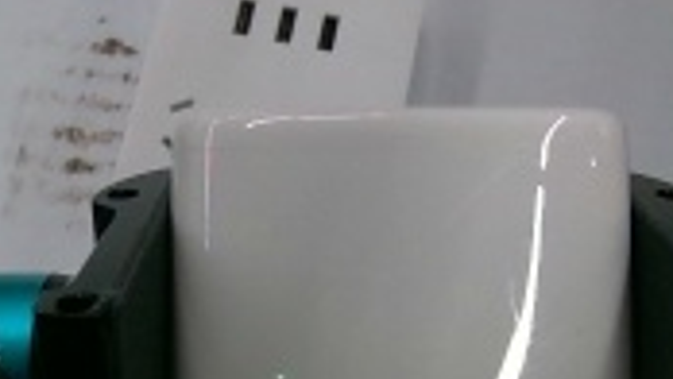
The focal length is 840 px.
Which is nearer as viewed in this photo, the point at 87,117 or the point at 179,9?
the point at 179,9

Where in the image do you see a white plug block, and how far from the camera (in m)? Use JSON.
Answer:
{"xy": [400, 349], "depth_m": 0.085}

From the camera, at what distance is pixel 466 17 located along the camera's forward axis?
309mm

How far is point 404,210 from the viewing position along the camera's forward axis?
0.09 meters

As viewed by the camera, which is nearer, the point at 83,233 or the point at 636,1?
the point at 83,233

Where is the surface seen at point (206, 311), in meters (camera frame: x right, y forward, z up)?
(-0.014, 0.087, -0.013)

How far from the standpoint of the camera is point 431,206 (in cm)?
8.6

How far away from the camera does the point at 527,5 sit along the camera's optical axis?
0.31 m

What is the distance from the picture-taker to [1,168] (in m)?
0.29

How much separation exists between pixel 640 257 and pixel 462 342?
0.88 inches

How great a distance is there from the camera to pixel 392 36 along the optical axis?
277 mm

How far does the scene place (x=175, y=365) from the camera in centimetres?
8.9

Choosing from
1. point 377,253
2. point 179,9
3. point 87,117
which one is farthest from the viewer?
point 87,117

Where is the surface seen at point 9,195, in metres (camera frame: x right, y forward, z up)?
(-0.115, 0.291, -0.002)

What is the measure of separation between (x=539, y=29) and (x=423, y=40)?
42 mm

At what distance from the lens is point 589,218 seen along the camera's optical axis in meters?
0.09

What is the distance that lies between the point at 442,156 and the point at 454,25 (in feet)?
0.76
